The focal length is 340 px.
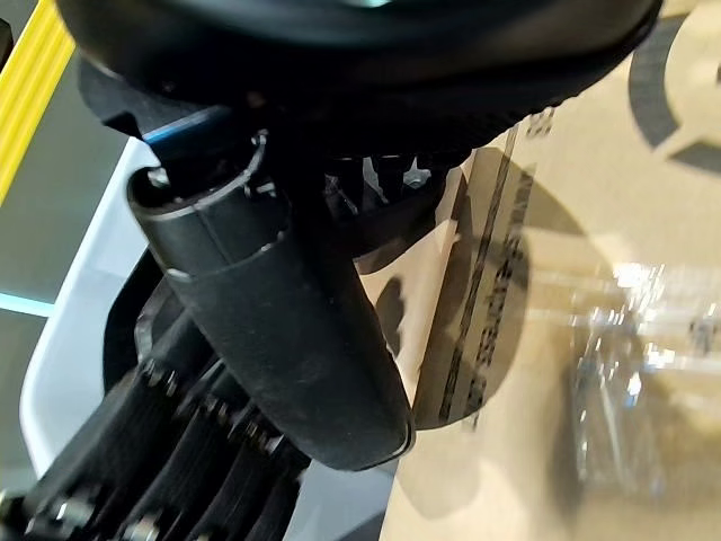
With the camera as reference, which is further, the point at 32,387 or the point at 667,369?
the point at 32,387

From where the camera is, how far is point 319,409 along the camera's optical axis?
7.3cm

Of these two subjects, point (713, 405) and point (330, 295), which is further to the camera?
point (713, 405)

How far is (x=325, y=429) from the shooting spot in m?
0.077

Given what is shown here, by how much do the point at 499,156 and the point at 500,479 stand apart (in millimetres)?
126

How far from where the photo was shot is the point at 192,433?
0.282 feet

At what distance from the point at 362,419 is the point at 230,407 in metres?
0.038

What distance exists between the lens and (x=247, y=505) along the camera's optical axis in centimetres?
9.2

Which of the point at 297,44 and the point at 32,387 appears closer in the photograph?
the point at 297,44

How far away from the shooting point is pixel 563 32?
0.141ft

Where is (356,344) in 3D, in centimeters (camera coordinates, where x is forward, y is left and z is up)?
(6.9, 0.1, -1.3)

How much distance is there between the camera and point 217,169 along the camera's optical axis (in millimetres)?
54

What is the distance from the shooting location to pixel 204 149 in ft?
0.172

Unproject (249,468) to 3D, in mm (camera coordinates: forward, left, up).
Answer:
(93, 30, -51)

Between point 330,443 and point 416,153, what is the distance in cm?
6.7

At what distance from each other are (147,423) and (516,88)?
0.105 m

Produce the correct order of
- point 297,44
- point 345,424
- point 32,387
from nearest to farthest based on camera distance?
point 297,44 < point 345,424 < point 32,387

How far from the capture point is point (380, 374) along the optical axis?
7.5 cm

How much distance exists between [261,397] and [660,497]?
0.406 ft

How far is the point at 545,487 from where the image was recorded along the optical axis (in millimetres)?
115

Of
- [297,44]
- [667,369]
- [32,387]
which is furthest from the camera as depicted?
[32,387]

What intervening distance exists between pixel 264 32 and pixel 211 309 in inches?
1.68

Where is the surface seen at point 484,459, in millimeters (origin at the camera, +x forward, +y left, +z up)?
(122, -45, -64)
